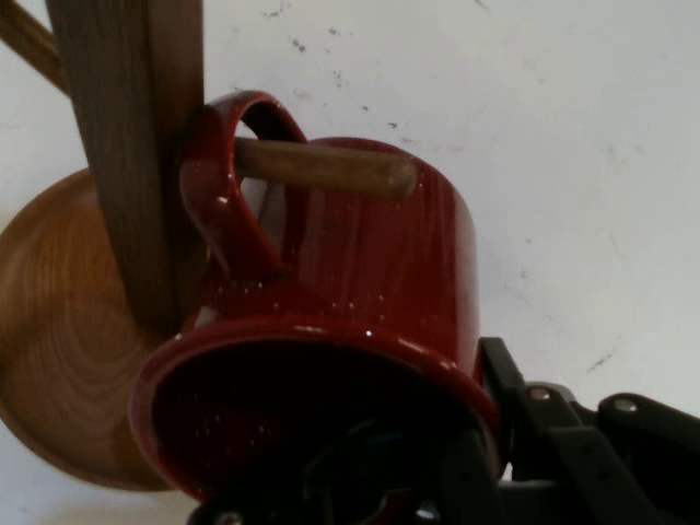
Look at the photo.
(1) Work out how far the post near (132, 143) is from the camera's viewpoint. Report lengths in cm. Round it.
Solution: 15 centimeters.
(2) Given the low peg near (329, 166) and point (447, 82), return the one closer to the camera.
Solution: The low peg near (329, 166).
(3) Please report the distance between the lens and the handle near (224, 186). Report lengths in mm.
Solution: 138 millimeters.
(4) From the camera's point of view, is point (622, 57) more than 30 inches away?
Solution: No.
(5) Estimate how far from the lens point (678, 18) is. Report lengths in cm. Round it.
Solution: 46 centimeters.
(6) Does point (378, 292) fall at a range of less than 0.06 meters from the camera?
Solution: No.
